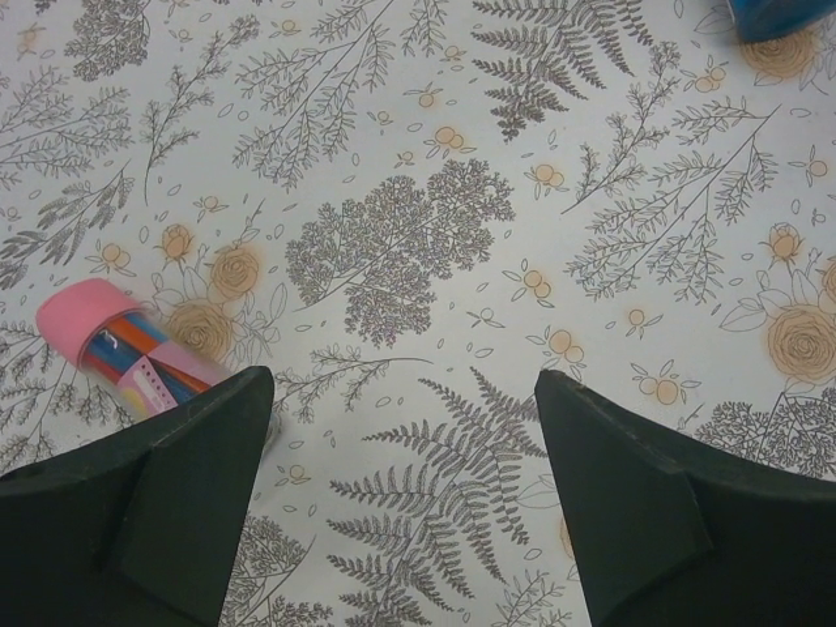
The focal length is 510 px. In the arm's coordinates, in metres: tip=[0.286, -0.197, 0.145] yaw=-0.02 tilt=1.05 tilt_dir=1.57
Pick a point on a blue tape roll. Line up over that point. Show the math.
Blue tape roll: pixel (762, 20)
Going straight down, the gripper lands at: (412, 392)
Gap right in the image ≈ 0.184 m
Gap up in the image ≈ 0.194 m
Image right, in the arm's axes = (cos(yaw), sin(yaw)) = (cos(-0.02), sin(-0.02)) = (1.000, -0.020)
Image up, in the arm's axes = (-sin(yaw), cos(yaw)) = (0.020, 1.000)
Move = gap right · image right + gap up · image up = 0.184 · (1.000, -0.020) + 0.194 · (0.020, 1.000) = (0.188, 0.190) m
Target = tip + move = (0.286, -0.197) + (0.188, 0.190) = (0.474, -0.007) m
Length of the move = √(0.188² + 0.190²) = 0.267 m
Already lined up (within 0.02 m)? 0.267 ≥ 0.02, so no
